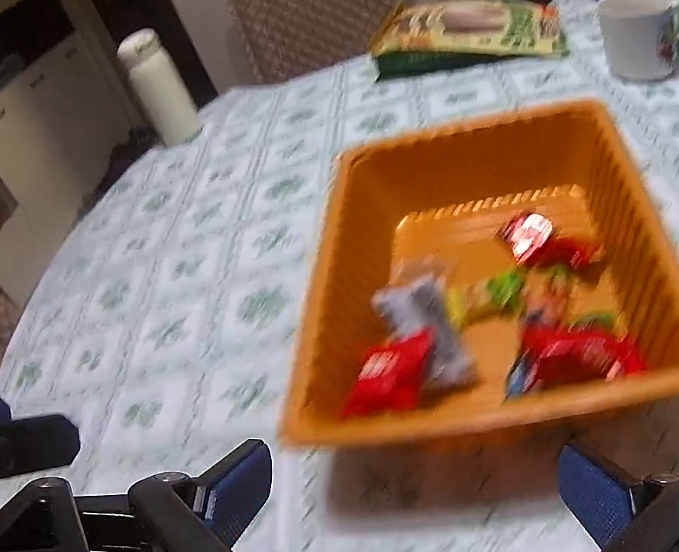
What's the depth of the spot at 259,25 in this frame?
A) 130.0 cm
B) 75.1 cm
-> A
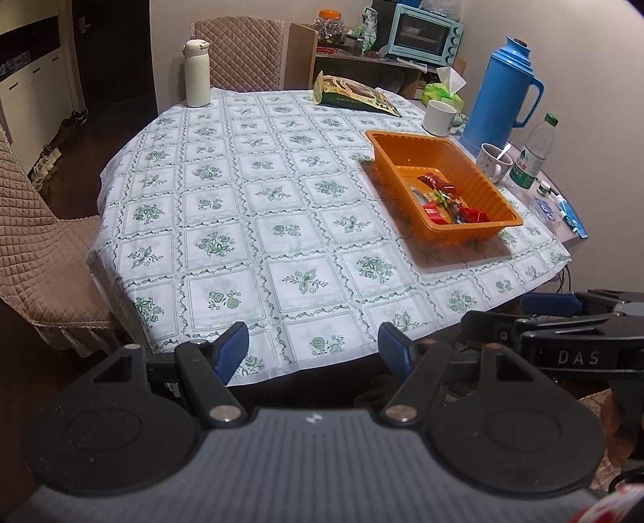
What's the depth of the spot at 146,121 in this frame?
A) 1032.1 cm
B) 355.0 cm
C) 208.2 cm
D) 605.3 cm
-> C
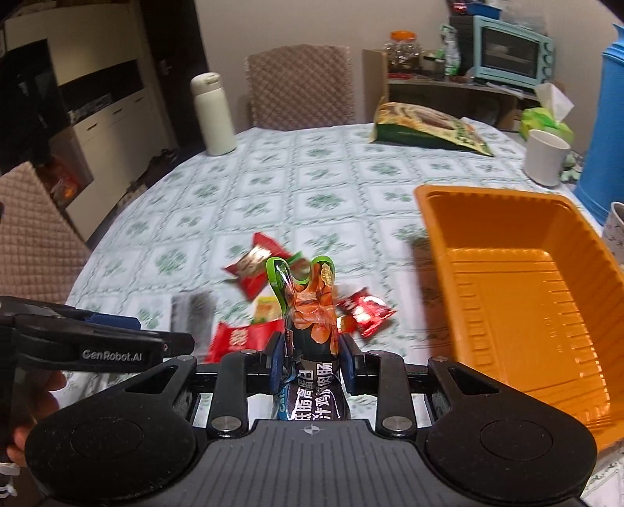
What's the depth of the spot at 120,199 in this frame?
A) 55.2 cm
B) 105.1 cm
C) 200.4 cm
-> C
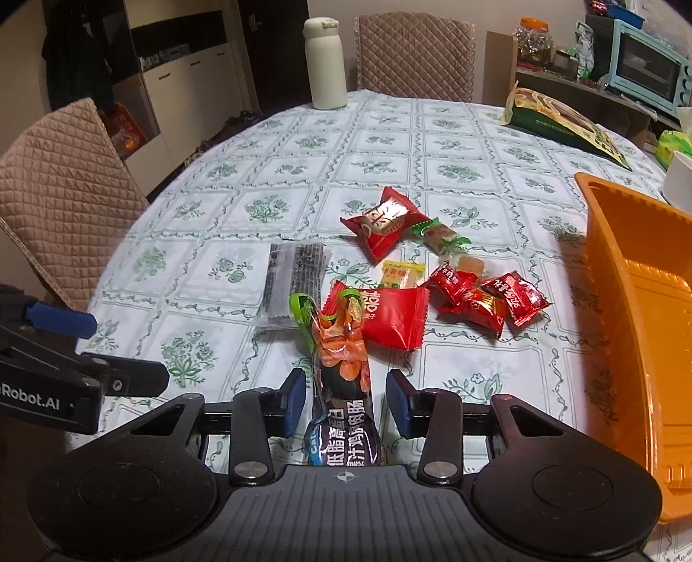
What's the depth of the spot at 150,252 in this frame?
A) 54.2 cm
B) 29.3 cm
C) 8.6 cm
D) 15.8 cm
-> B
